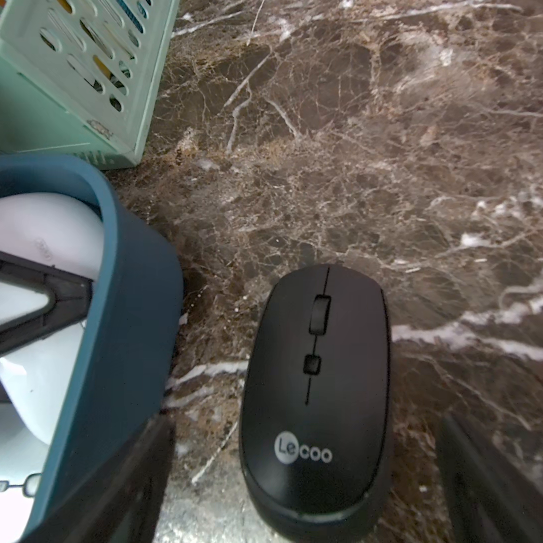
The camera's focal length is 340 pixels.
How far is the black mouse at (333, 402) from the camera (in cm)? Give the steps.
True size ≈ 5.5 cm
Edges: (243, 402), (390, 402)
Apparent size = 390 − 243 = 147 px
Depth = focal length × true size / apparent size = 340 × 5.5 / 147 = 12.7 cm
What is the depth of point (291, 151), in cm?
19.4
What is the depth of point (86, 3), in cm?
19.1
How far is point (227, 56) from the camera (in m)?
0.233
